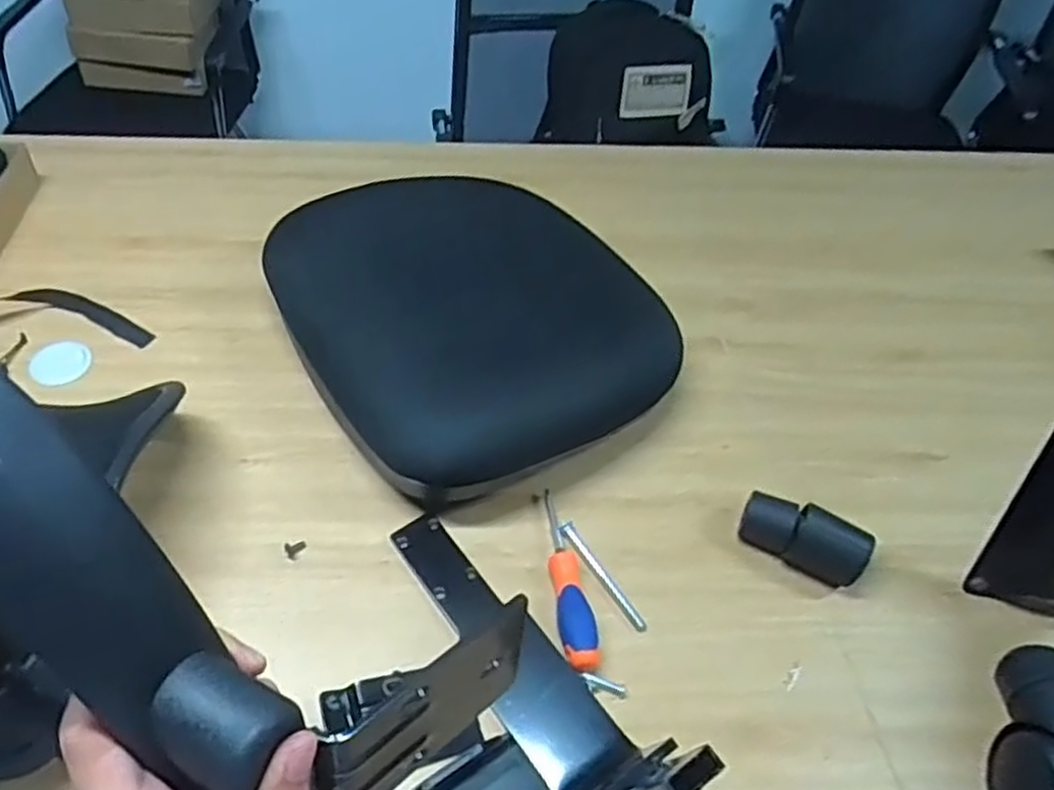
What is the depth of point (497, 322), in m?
0.80
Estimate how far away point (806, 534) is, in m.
0.70
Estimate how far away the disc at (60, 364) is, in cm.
88.5
